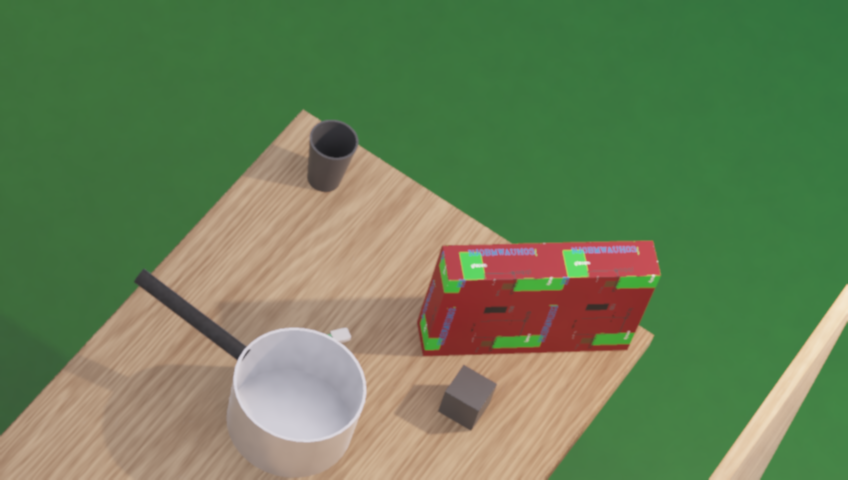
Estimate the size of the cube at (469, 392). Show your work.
Actual size ≈ 7.0 cm
Edges: (453, 420), (480, 375)
Size in the image = sqrt((480 - 453)^2 + (420 - 375)^2) = 52 px
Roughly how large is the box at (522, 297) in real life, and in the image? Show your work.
Actual size ≈ 30.0 cm
Edges: (423, 301), (651, 294)
Size in the image = sqrt((651 - 423)^2 + (301 - 294)^2) = 228 px
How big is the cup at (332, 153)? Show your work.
Actual size ≈ 9.9 cm
Edges: (330, 191), (334, 120)
Size in the image = sqrt((334 - 330)^2 + (191 - 120)^2) = 71 px
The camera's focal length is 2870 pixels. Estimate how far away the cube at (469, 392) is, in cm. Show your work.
Depth = focal length * actual size / size in the image = 2870 * 7.0 / 52 = 386.3 cm
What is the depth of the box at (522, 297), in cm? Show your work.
Depth = focal length * actual size / size in the image = 2870 * 30.0 / 228 = 377.6 cm
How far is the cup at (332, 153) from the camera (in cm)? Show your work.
Depth = focal length * actual size / size in the image = 2870 * 9.9 / 71 = 400.2 cm
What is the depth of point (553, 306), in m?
3.76
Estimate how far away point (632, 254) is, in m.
3.75
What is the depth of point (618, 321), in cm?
381.7
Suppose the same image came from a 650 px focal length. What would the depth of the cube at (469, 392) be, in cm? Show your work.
Depth = focal length * actual size / size in the image = 650 * 7.0 / 52 = 87.5 cm
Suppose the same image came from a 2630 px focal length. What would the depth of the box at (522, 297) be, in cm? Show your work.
Depth = focal length * actual size / size in the image = 2630 * 30.0 / 228 = 346.1 cm
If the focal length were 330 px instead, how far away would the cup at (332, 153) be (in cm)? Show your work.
Depth = focal length * actual size / size in the image = 330 * 9.9 / 71 = 46.0 cm
